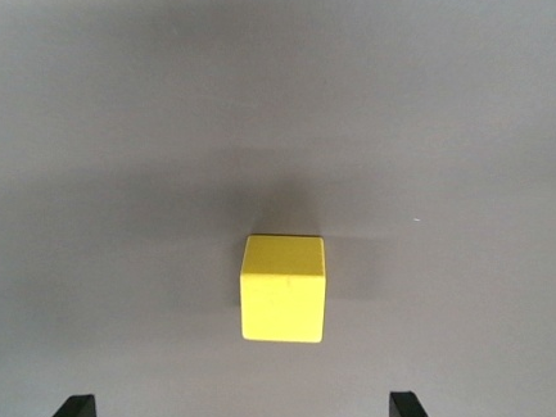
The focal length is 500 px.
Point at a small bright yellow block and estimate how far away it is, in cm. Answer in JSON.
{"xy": [283, 267], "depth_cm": 29.4}
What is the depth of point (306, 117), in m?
0.29
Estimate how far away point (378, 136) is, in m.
0.29
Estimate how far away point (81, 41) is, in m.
0.28
